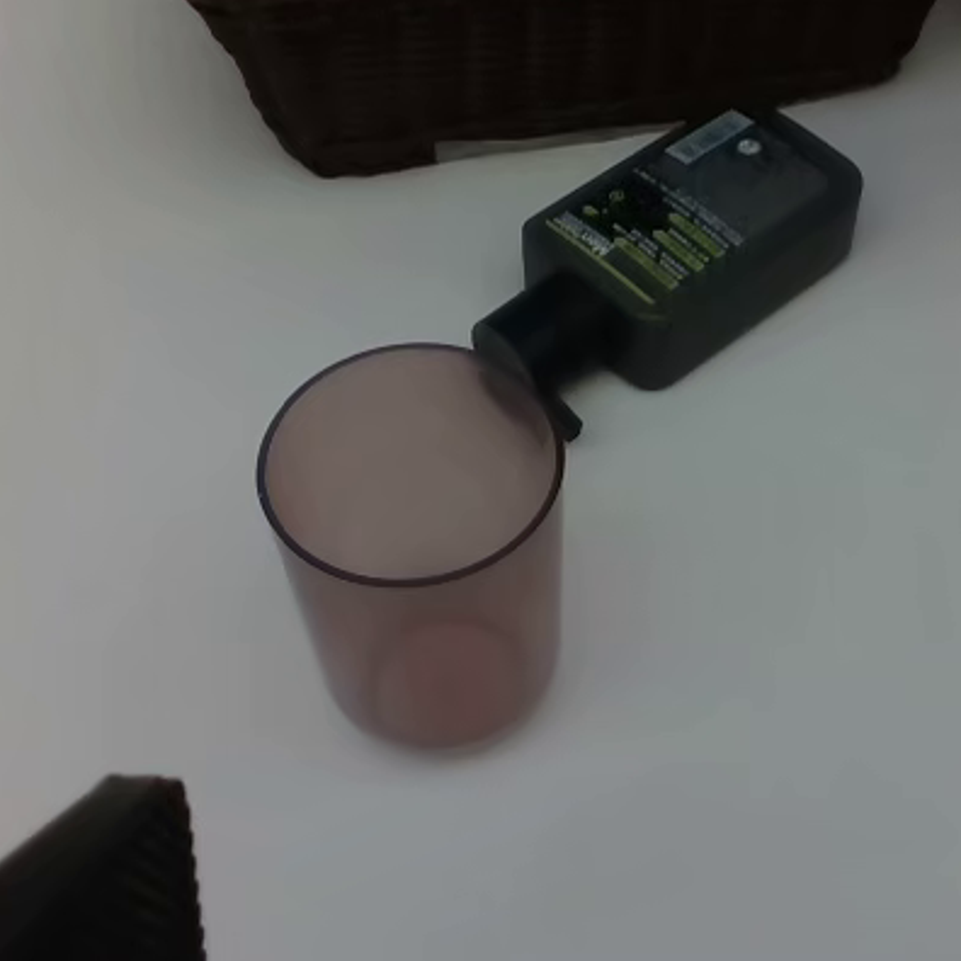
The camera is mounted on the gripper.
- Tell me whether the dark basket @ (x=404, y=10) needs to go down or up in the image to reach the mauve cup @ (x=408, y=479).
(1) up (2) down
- (2)
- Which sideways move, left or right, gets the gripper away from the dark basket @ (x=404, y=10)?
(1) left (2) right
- (2)
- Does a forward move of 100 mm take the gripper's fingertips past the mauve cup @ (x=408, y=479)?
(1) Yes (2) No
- (2)
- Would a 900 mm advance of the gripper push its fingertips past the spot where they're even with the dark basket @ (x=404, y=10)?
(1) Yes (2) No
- (1)
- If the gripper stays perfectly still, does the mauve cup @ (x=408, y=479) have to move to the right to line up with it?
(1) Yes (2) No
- (1)
